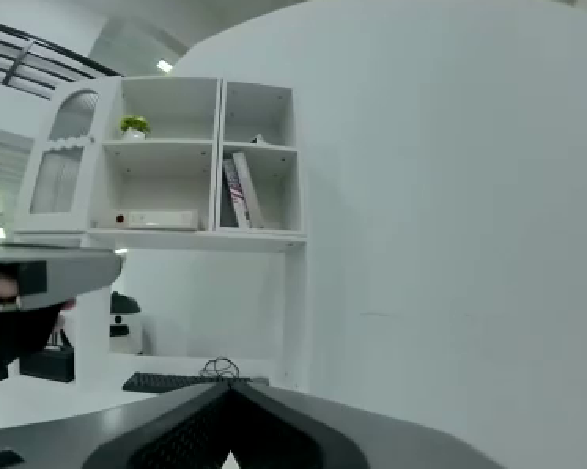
[request] The point at x=263, y=290: less than 27in from camera? True or false?
[reply] false
[request] I'd like to know the distance between the point at x=384, y=277 and the point at x=203, y=306. A rough figure will do.
[reply] roughly 35in
[request] Tell me the distance from the camera to the point at x=219, y=55. A rough figure will do.
[reply] roughly 68in
